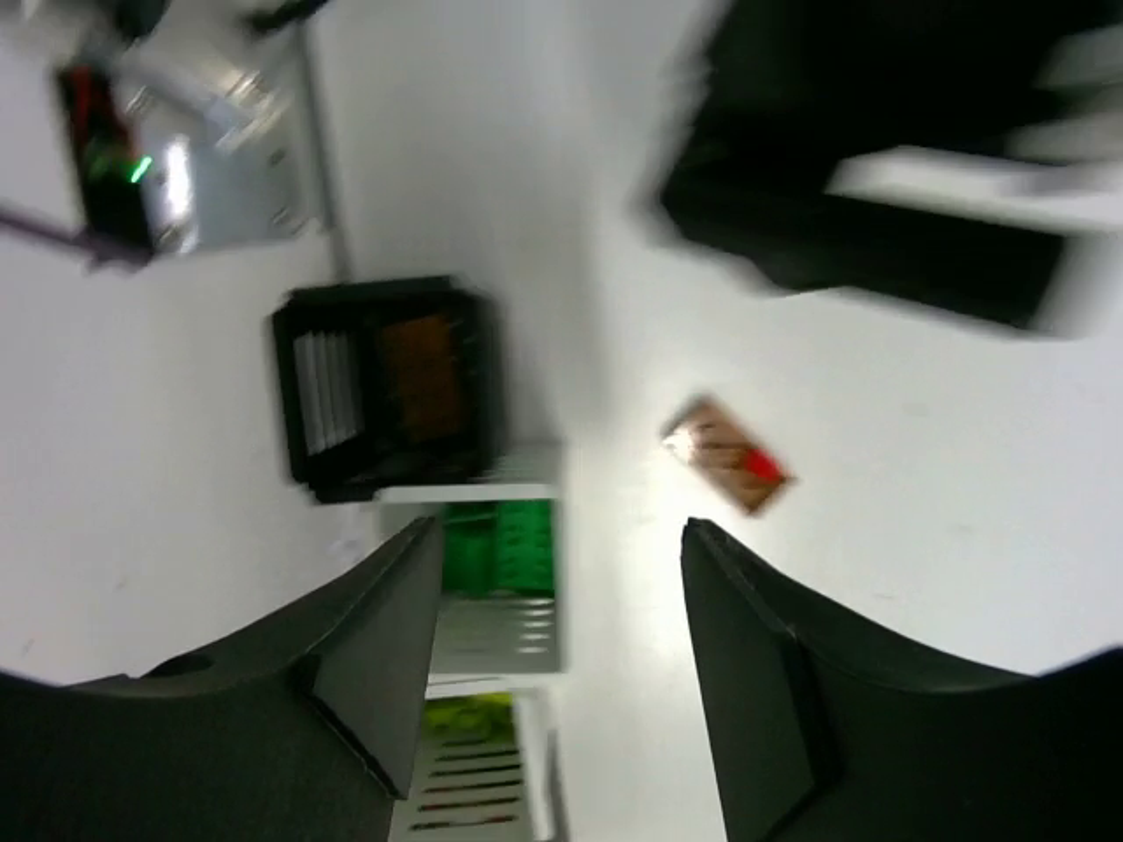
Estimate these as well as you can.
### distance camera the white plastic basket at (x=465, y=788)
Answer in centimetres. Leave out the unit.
34.1

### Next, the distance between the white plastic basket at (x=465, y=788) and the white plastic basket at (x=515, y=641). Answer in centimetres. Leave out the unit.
9.3

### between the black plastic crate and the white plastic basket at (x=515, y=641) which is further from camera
black plastic crate

